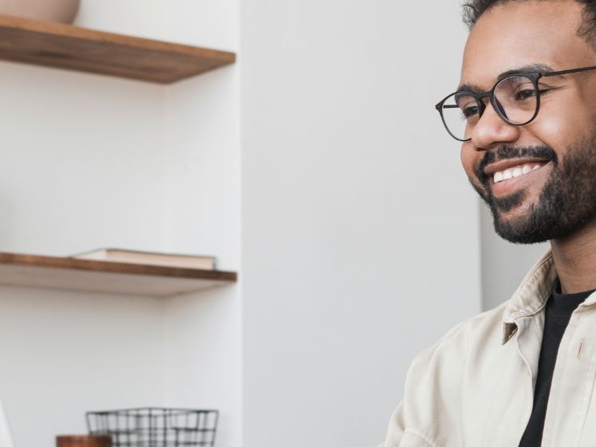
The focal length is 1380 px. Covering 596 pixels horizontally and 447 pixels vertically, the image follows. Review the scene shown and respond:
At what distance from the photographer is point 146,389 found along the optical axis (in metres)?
3.01

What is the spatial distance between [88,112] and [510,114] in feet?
4.96

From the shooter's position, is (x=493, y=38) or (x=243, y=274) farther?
(x=243, y=274)

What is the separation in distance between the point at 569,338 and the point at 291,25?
4.85 ft

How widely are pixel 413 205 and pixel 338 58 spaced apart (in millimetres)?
359

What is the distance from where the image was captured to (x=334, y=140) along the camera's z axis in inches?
117

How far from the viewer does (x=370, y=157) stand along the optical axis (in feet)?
9.84

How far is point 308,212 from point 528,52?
1210 mm

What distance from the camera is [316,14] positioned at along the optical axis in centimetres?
299

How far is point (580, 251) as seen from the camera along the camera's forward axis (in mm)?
1788

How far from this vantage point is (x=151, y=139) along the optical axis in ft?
10.3

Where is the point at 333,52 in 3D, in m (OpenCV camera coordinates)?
(0.08, -0.37, 2.99)

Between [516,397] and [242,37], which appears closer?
[516,397]

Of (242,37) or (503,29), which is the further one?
(242,37)

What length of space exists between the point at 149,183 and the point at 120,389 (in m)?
0.46

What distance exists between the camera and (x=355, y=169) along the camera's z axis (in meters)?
2.98

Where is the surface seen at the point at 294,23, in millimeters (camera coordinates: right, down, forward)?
(-8, -426, 2969)

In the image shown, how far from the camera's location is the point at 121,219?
3.06 meters

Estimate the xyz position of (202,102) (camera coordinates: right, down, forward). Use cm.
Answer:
(-21, -26, 300)

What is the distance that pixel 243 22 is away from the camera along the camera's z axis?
2.92 metres

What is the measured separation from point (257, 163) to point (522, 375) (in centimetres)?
125
